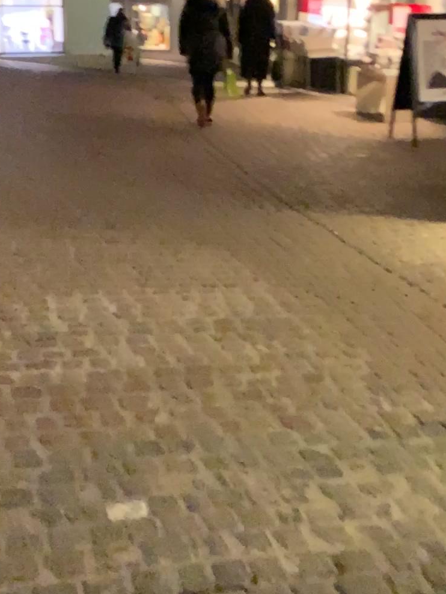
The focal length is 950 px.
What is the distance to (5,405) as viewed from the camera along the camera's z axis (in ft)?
9.74

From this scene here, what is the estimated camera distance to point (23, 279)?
4.14m

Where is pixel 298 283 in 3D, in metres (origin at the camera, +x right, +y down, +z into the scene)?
(0.34, -0.06, 4.29)

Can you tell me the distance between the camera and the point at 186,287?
13.7 feet

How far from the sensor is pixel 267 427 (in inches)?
114

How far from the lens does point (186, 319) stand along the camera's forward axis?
12.5 feet

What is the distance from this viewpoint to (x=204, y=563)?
2191 millimetres

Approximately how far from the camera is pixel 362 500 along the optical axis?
8.21 feet

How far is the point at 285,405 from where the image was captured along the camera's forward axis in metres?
3.06

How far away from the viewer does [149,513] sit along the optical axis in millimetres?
2390
